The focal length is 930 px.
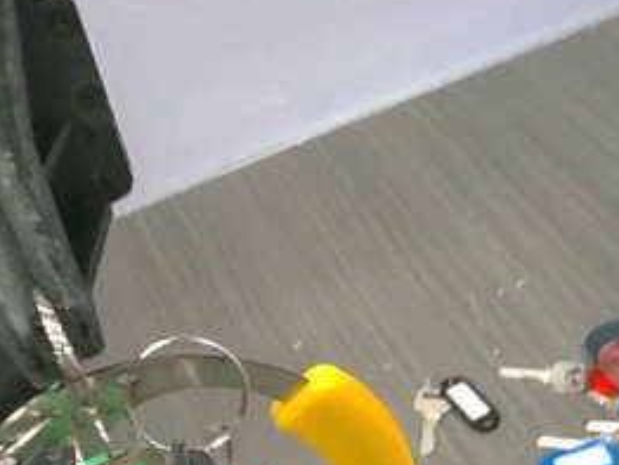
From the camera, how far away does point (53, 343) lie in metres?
0.15

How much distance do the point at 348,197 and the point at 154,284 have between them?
17.8 centimetres

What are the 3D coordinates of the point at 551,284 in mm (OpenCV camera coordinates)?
(168, 39, 700)

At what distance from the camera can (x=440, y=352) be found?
668 mm

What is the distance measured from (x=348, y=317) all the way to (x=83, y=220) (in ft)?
1.65

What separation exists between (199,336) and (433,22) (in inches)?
15.53

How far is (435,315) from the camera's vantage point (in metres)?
0.69

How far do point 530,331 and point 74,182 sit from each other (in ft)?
1.67

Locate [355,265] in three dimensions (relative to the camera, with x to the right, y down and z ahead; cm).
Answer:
(3.4, 2.7, 74.4)

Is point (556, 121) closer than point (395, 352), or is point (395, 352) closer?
point (395, 352)

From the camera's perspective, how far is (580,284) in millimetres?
697

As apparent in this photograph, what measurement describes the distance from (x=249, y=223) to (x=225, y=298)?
0.286ft

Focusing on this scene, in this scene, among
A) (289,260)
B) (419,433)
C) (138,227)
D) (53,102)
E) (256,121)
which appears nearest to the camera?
(53,102)

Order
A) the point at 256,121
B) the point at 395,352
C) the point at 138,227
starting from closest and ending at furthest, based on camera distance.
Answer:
the point at 395,352 < the point at 138,227 < the point at 256,121

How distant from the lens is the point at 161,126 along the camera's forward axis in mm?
869

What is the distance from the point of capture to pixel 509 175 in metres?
0.79

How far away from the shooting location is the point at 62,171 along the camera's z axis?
0.682ft

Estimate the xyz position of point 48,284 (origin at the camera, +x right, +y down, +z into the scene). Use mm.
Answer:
(-45, 9, 156)

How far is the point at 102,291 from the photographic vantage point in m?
0.77

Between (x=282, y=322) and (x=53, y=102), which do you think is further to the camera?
(x=282, y=322)

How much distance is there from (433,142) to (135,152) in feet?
0.87

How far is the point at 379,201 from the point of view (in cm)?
79.4

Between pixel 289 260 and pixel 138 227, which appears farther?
pixel 138 227
